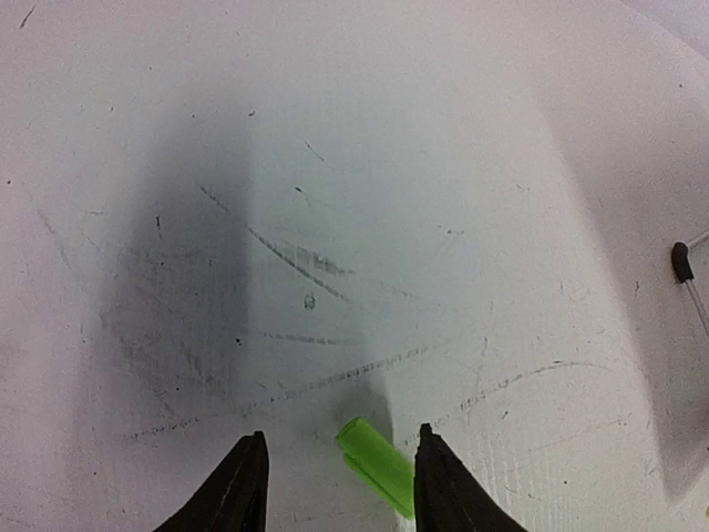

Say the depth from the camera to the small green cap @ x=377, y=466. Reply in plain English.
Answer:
About 10.6 centimeters from the camera.
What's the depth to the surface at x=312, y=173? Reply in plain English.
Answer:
That's 14.4 centimeters.
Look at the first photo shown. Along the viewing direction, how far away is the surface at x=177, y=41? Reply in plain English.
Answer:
Somewhere near 15.9 centimeters.
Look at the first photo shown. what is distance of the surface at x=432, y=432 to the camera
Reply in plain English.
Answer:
11.9 centimeters from the camera.
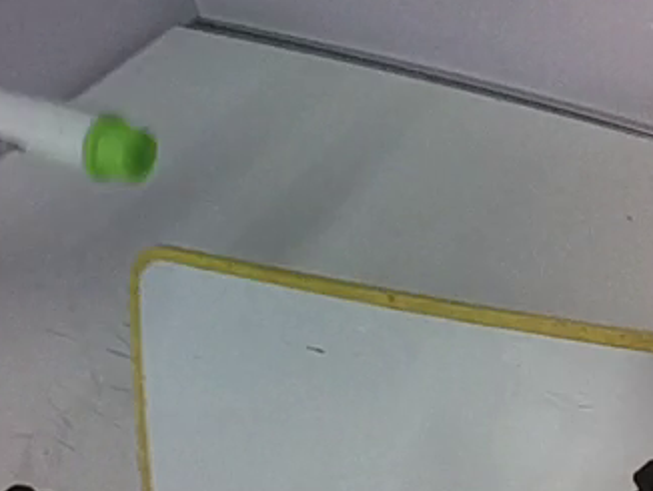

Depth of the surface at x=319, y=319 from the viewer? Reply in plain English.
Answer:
I'd say 25.9 centimeters.
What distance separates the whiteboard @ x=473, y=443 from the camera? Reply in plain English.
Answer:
I'd say 24.3 centimeters.
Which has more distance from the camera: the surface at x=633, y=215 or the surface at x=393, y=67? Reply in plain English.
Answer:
The surface at x=393, y=67, by depth.
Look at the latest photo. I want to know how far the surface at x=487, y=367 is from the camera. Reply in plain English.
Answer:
Somewhere near 23.3 centimeters.
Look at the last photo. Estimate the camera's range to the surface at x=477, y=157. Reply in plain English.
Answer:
Depth: 58.5 centimeters.
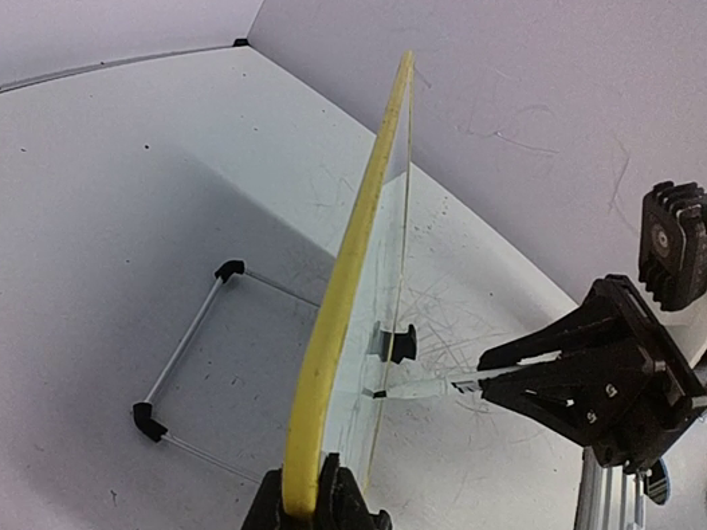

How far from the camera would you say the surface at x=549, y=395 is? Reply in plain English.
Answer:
Roughly 21.3 centimeters from the viewpoint.
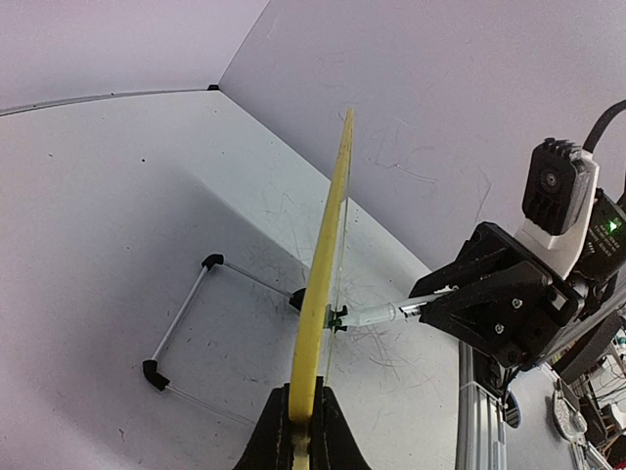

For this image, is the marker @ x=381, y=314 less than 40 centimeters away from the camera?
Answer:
yes
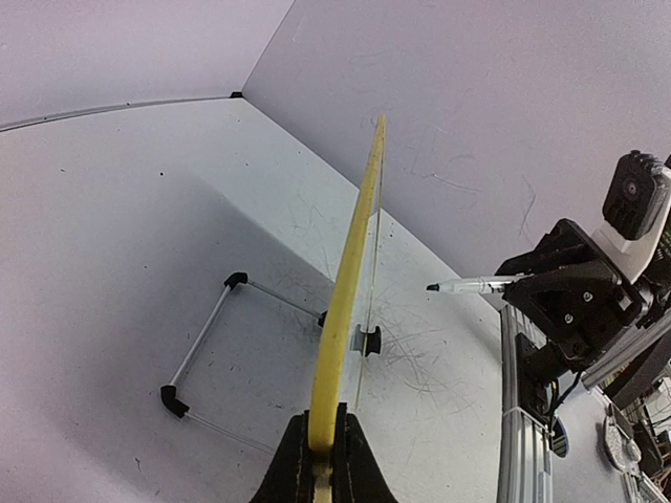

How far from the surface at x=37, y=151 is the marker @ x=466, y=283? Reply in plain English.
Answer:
Close to 43.5 centimeters.
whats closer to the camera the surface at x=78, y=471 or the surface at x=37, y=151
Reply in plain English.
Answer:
That's the surface at x=78, y=471.
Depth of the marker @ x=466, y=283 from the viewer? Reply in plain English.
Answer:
It's 18.8 centimeters away.
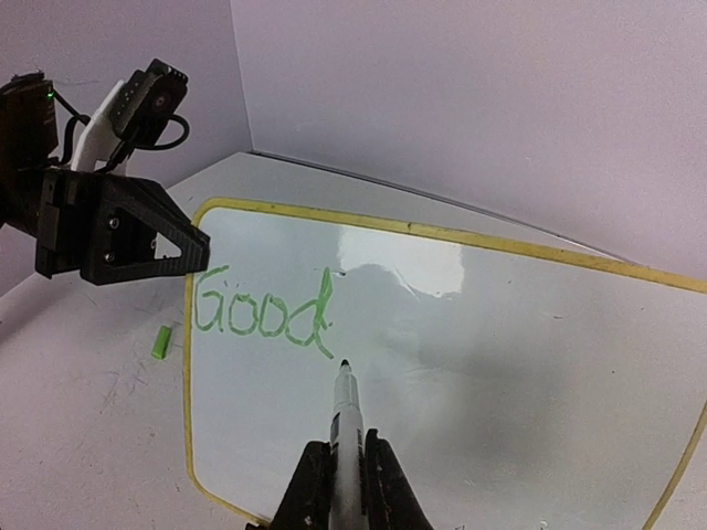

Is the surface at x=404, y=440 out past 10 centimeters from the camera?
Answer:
yes
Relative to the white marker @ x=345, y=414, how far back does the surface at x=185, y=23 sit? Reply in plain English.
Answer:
That's about 50.6 centimeters.
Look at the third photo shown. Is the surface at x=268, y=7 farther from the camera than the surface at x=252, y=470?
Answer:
yes
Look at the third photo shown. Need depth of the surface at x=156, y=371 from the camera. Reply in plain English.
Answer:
Depth: 26.8 centimeters.
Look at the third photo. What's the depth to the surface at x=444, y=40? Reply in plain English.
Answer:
Its depth is about 61.1 centimeters.
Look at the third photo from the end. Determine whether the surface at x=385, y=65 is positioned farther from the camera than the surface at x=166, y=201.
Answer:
yes
